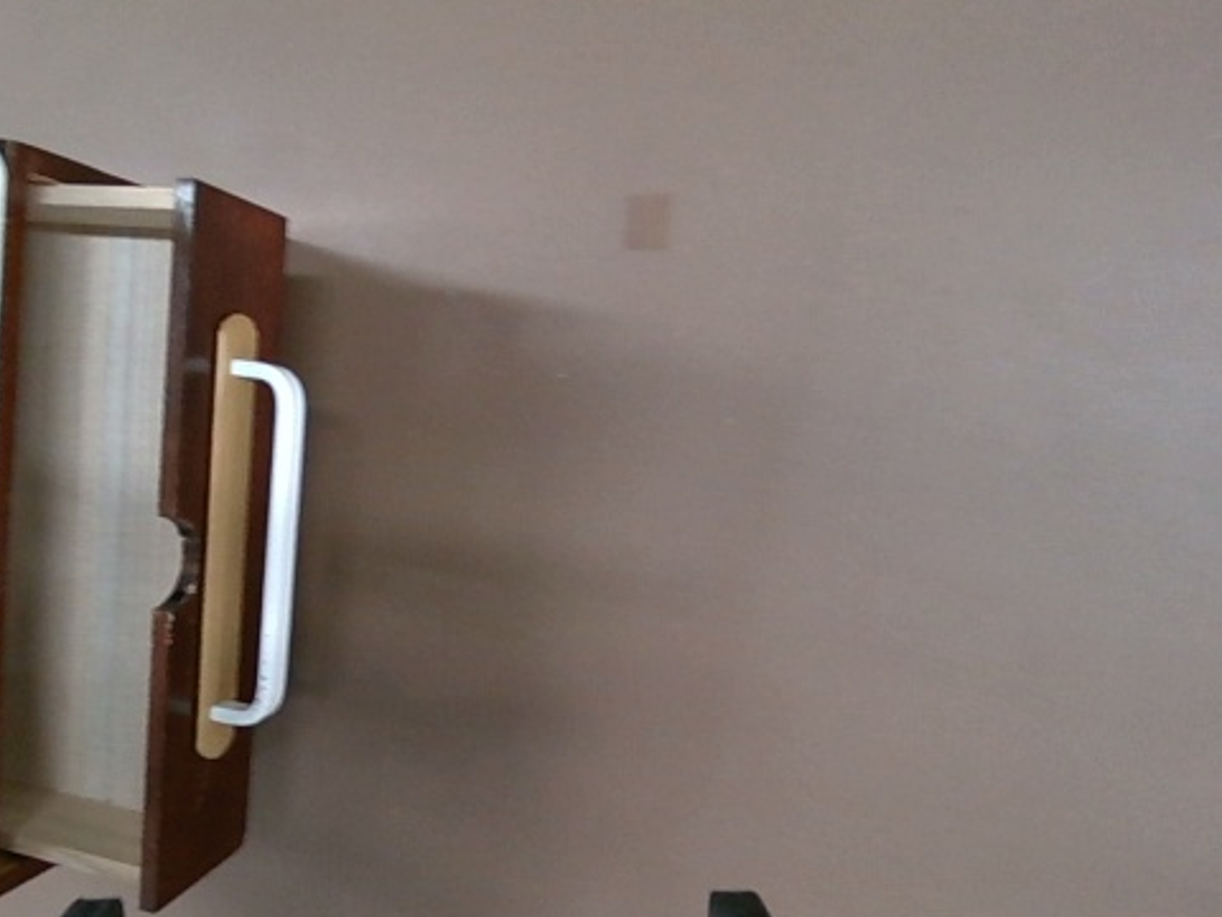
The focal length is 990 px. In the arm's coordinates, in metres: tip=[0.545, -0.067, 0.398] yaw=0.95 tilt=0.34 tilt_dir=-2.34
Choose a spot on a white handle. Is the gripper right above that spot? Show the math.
White handle: pixel (286, 390)
Spot straight below the gripper: (698, 560)
Gap right in the picture ≈ -0.174 m
Gap up in the picture ≈ 0.091 m
Picture right, in the arm's axes = (cos(yaw), sin(yaw)) = (cos(0.95), sin(0.95)) = (0.582, 0.813)
Picture up, in the arm's axes = (-sin(yaw), cos(yaw)) = (-0.813, 0.582)
Move = gap right × picture right + gap up × picture up = -0.174 × (0.582, 0.813) + 0.091 × (-0.813, 0.582) = (-0.175, -0.088) m
New position = tip + move = (0.545, -0.067) + (-0.175, -0.088) = (0.370, -0.155) m
Length of the move = √((-0.175)² + (-0.088)²) = 0.196 m
Lined up (within 0.02 m)? 0.196 ≥ 0.02, so no
